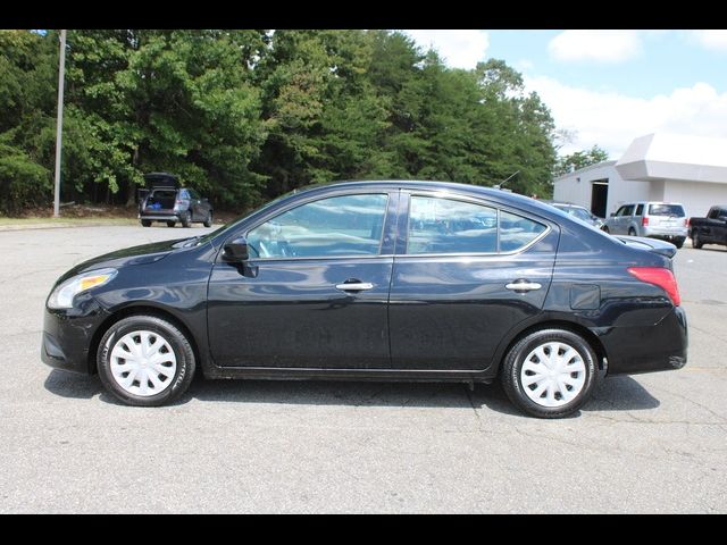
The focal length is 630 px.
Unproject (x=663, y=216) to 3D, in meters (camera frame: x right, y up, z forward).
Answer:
(11.59, 2.17, 24.16)

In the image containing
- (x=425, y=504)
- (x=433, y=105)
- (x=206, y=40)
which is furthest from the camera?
(x=433, y=105)

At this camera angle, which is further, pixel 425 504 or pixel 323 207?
pixel 323 207

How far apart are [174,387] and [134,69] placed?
91.5ft

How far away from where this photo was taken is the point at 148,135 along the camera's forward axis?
3067 centimetres

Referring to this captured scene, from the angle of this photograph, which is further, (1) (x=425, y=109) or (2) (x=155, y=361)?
(1) (x=425, y=109)

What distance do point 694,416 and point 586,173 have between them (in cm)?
5459

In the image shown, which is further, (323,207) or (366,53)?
(366,53)

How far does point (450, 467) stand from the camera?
359cm

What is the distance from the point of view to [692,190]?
127ft

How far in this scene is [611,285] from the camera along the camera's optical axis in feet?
14.3

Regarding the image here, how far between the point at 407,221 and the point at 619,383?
2442 mm

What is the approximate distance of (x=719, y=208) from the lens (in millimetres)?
24266

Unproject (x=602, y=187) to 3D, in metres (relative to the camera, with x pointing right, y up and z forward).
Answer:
(21.20, 7.50, 55.53)

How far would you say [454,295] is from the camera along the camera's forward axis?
430cm

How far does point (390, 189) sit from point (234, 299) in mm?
1358

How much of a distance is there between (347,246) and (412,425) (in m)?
1.32

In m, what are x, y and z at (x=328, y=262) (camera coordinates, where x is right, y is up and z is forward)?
(-0.24, 0.07, 4.38)

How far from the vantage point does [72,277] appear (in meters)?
4.54

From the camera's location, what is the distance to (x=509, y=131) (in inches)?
2650

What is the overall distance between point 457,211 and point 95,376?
3.14 metres

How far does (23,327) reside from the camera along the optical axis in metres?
6.68

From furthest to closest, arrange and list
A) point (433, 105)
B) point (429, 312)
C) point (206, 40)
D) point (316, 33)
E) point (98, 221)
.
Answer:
1. point (433, 105)
2. point (316, 33)
3. point (206, 40)
4. point (98, 221)
5. point (429, 312)
